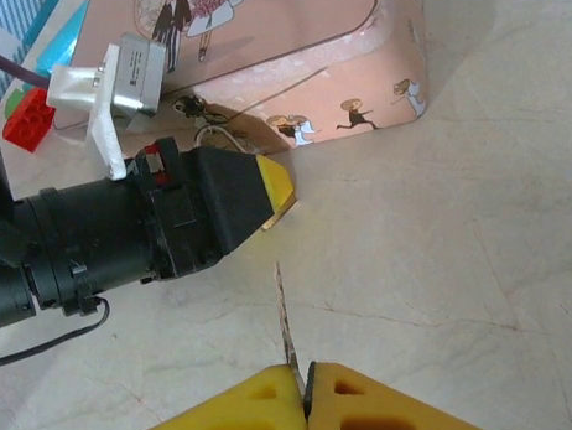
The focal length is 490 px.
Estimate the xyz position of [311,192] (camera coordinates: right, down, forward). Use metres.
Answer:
(0.016, -0.014, 0.313)

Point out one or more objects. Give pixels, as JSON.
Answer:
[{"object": "key", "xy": [285, 321]}]

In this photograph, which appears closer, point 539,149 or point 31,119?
point 539,149

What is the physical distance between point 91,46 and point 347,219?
22.7 centimetres

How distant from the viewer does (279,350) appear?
284 mm

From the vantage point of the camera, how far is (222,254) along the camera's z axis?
0.260 metres

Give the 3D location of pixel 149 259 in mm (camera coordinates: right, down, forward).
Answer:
(-68, 22, 245)

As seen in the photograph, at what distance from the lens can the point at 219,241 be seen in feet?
0.846

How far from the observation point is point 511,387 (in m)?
0.217

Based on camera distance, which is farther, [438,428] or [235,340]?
[235,340]

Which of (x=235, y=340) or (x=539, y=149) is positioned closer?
(x=539, y=149)

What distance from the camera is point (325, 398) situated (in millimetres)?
77

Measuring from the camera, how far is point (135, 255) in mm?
239

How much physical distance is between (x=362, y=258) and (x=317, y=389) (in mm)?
203

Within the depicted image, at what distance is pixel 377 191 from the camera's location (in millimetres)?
289

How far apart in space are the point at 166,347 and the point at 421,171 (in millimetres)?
201

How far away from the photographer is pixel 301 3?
255 millimetres

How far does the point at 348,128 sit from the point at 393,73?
5.5cm
